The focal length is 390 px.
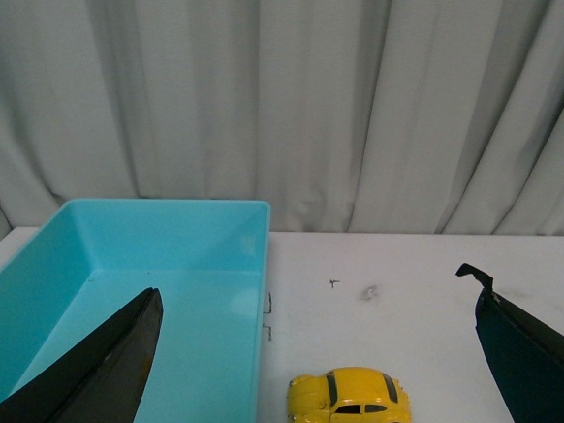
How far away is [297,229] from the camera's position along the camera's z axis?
574 mm

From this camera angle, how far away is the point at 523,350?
0.083 metres

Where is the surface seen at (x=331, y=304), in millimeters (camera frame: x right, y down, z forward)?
(59, 109, 456)

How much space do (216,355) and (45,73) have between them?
0.368 m

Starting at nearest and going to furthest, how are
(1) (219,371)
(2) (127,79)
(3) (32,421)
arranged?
(3) (32,421) < (1) (219,371) < (2) (127,79)

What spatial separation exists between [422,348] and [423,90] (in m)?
0.280

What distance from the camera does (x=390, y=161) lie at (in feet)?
1.612

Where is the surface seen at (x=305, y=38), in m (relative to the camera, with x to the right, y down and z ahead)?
(0.025, -0.181, 0.402)

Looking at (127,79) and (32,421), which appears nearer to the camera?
(32,421)

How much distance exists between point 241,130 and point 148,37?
14.3 centimetres

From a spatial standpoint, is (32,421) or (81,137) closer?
(32,421)

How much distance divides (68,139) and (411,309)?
46.7 cm

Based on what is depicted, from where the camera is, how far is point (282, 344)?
15.85 inches

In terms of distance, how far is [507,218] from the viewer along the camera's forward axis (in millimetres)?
562

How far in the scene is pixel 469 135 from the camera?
1.583ft

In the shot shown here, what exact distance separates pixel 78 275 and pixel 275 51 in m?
0.344

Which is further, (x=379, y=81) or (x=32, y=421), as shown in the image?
(x=379, y=81)

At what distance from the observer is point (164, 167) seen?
0.495 meters

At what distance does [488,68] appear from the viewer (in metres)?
0.439

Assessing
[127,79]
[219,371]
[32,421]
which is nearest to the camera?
[32,421]

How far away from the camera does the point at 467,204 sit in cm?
54.1

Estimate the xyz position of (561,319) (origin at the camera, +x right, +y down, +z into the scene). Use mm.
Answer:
(321, 124, 446)

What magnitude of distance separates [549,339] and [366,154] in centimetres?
42.0
